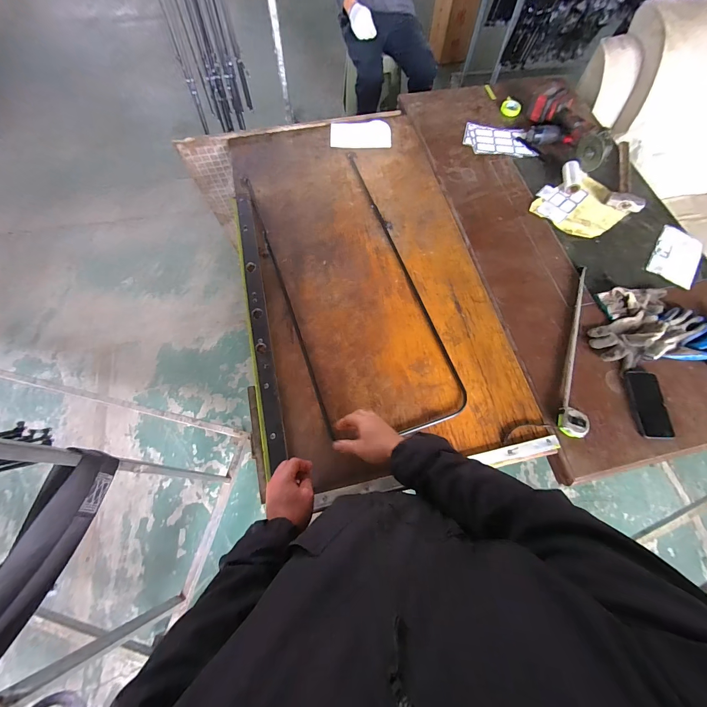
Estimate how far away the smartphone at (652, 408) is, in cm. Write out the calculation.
Opposite edges: (635, 368), (657, 439)
True size across the view ≈ 17.5 cm
Size in pixels = √((657 - 635)² + (439 - 368)²) = 74 px
Focal length ≈ 310 px
Distance = focal length × true size / size in pixels = 310 × 17.5 / 74 = 73.3 cm
